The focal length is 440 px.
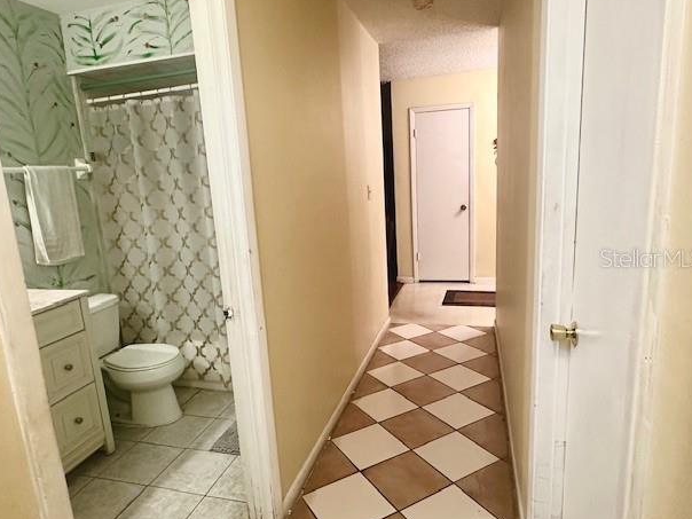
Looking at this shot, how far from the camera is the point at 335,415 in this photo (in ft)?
7.81

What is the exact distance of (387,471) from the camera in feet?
6.58

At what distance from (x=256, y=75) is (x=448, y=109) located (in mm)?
3712

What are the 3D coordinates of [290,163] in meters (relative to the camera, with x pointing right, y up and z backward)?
(-0.23, 0.40, -1.82)

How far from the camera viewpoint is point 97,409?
2136 mm

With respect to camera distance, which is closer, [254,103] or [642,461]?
[642,461]

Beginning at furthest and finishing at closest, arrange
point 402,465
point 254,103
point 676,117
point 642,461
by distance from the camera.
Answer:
point 402,465 → point 254,103 → point 642,461 → point 676,117

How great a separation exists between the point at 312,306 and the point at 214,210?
29.5 inches

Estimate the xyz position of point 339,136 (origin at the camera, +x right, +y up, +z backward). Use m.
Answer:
(-0.04, 0.68, -2.43)

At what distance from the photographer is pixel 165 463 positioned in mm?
2133

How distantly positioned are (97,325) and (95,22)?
174 cm

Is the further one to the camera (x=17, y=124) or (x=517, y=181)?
(x=17, y=124)

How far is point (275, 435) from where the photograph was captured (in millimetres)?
1680

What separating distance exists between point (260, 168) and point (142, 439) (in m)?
1.70

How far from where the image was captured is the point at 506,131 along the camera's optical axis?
2.28 metres

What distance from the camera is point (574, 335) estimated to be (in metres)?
1.17

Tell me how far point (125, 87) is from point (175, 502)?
7.85 ft

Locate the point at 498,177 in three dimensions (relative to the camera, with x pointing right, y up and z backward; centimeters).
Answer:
(104, 56, -298)

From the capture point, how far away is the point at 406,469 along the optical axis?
2.01 m

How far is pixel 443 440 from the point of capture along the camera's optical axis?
2210 mm

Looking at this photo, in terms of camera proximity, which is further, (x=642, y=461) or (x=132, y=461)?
(x=132, y=461)

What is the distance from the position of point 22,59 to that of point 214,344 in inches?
75.2

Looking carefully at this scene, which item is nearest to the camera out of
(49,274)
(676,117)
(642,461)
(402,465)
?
(676,117)
